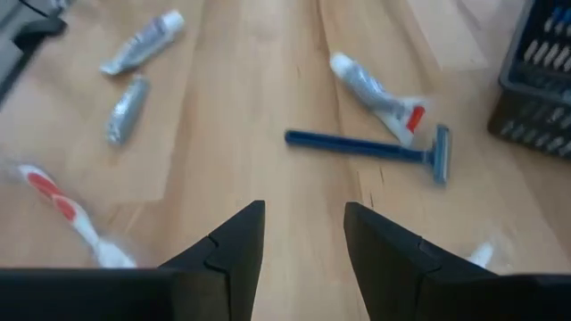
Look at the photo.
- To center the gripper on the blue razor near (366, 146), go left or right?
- Right.
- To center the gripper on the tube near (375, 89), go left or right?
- Right.
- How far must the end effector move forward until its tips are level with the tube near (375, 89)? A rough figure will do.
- 13 centimeters.
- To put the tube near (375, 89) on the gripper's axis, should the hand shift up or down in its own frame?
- Up.
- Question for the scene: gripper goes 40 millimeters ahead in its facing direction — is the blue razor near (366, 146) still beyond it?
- Yes.
